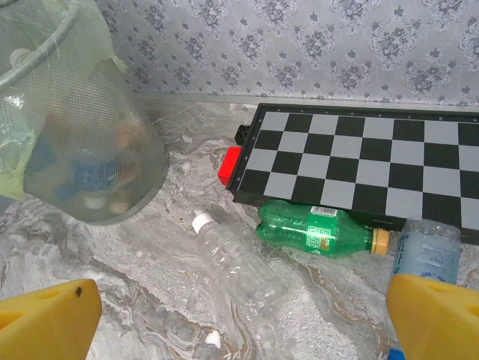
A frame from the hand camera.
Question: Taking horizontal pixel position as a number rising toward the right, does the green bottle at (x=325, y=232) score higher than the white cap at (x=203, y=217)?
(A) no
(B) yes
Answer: B

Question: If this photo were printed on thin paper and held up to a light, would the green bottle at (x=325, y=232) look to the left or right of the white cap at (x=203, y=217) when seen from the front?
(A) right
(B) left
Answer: A

